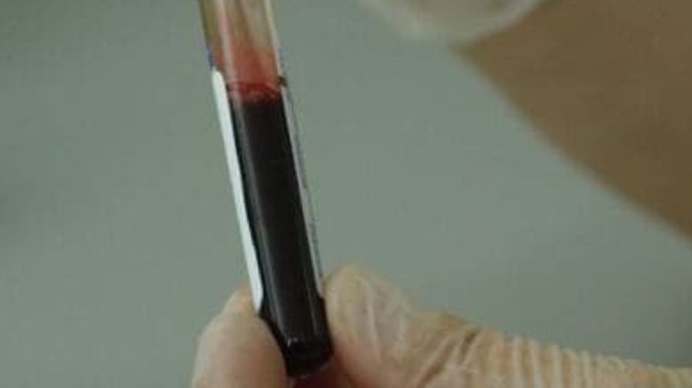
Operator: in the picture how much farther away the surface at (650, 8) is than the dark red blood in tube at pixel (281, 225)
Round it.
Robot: 18 cm
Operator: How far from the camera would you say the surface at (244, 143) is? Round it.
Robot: 36 cm
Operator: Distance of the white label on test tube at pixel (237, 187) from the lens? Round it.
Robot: 36 cm
